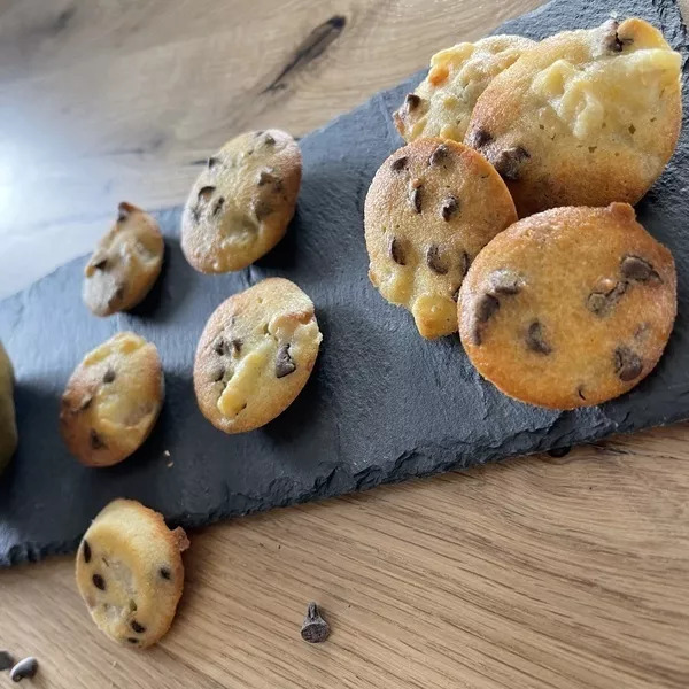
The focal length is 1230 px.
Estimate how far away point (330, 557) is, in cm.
35.8
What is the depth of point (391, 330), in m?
0.37
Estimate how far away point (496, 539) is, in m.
0.33
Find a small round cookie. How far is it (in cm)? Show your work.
Position in the image: (583, 117)
Opposite edges: (496, 165), (680, 62)
Span in the image = sqrt((680 - 496)**2 + (165 - 62)**2) = 211 px
Actual span ~ 5.5 cm
Distance from the camera = focal length * actual span / span in the image = 1230 * 5.5 / 211 = 32.1 cm
